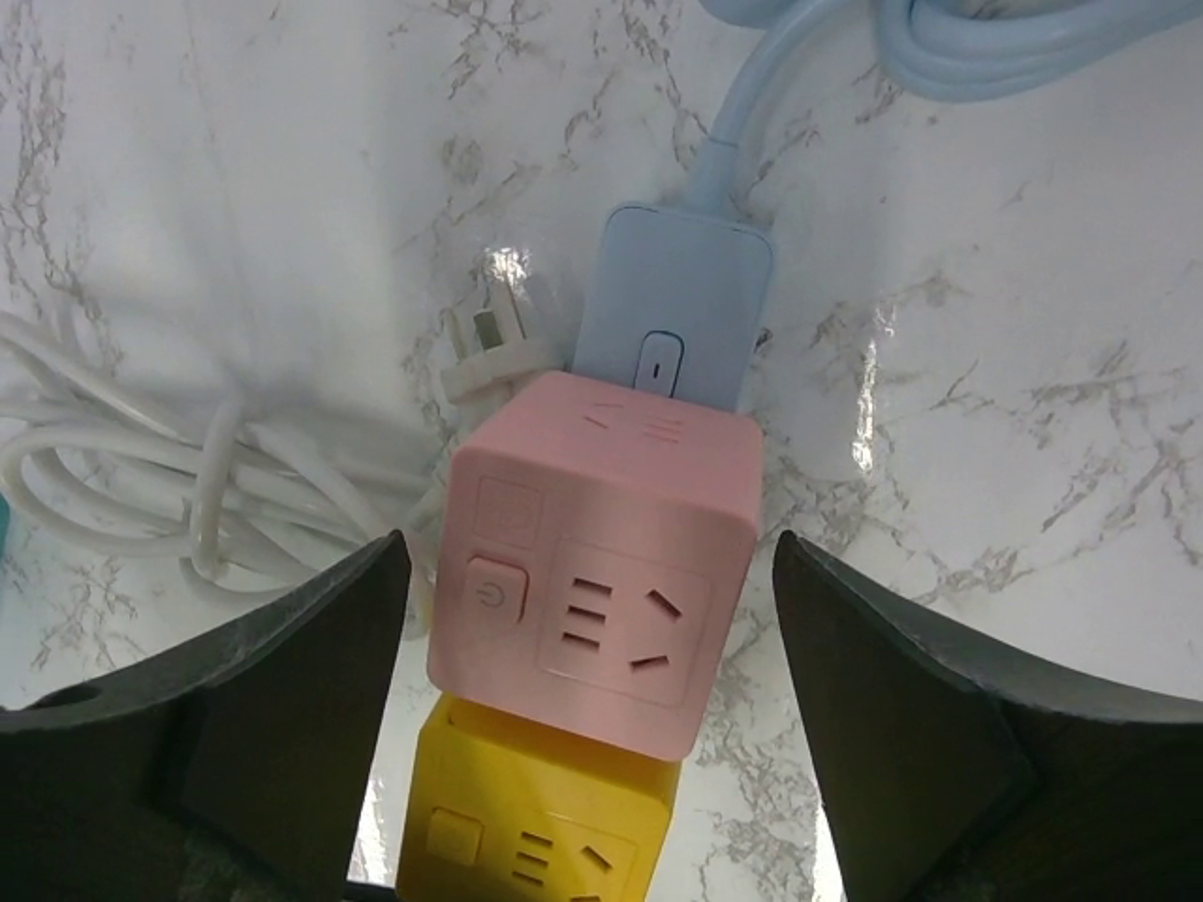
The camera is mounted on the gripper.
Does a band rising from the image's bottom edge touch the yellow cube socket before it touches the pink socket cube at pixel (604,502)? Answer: yes
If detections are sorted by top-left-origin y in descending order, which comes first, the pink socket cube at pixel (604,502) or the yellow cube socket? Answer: the yellow cube socket
